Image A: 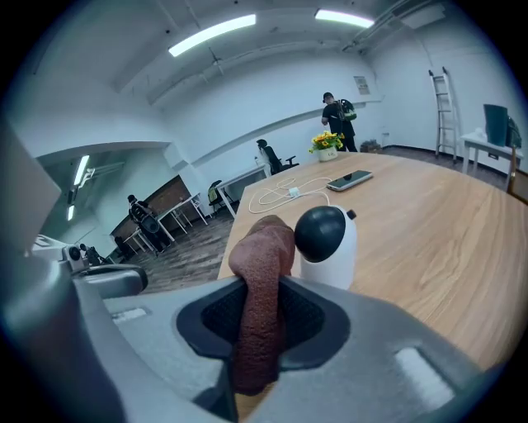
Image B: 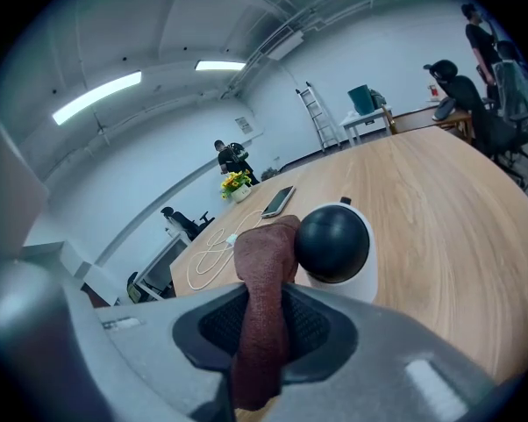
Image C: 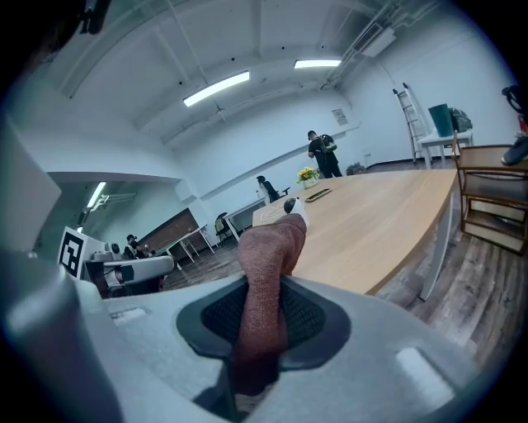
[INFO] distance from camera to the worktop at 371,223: 25 centimetres
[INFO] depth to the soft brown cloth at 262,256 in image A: 9 centimetres
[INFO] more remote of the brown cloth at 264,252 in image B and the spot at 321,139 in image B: the spot at 321,139 in image B
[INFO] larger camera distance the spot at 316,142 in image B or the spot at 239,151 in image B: the spot at 316,142 in image B
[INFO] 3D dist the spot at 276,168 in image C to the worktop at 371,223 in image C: 319 centimetres
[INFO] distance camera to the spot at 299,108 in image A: 223 centimetres
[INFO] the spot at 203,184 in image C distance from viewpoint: 306 centimetres
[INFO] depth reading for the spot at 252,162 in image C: 306 centimetres
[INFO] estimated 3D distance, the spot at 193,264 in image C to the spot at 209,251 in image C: 57 centimetres
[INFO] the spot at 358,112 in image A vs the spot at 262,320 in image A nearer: the spot at 262,320 in image A
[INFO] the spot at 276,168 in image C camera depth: 320 centimetres
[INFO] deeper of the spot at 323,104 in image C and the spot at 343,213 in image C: the spot at 323,104 in image C
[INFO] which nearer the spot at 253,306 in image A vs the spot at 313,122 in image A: the spot at 253,306 in image A
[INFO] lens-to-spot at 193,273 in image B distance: 40 centimetres
